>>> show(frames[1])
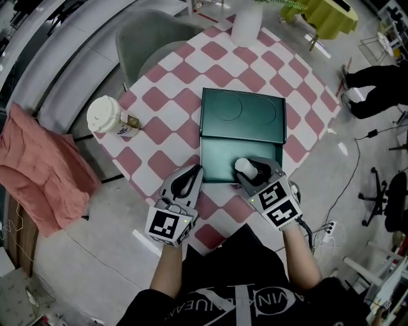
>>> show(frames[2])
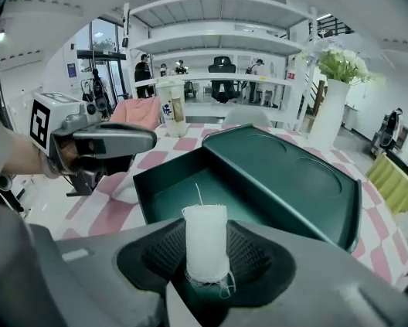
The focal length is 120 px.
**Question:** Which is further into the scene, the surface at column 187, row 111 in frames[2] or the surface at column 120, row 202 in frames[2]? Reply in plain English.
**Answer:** Probably the surface at column 187, row 111 in frames[2].

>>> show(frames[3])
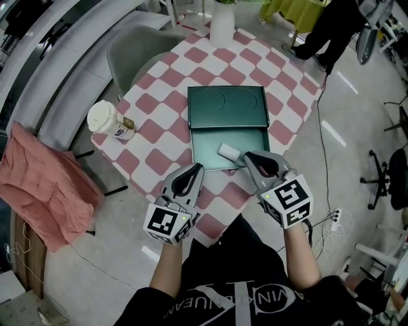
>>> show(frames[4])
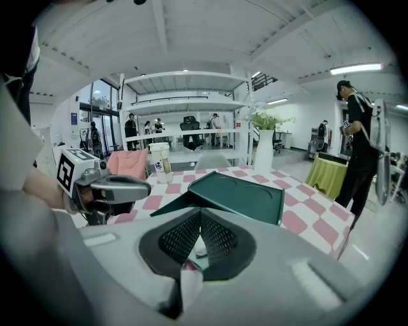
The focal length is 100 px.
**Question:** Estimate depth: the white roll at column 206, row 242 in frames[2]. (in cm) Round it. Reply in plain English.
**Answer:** It's about 9 centimetres away.

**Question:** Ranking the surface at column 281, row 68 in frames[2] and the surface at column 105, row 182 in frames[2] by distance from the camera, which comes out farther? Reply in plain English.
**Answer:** The surface at column 281, row 68 in frames[2] is deeper.

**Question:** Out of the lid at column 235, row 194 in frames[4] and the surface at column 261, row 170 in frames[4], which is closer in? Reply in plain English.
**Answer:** The lid at column 235, row 194 in frames[4] is closer to the camera.

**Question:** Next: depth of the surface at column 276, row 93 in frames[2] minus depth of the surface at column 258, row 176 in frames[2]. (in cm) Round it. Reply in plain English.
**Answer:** Depth difference is 282 centimetres.

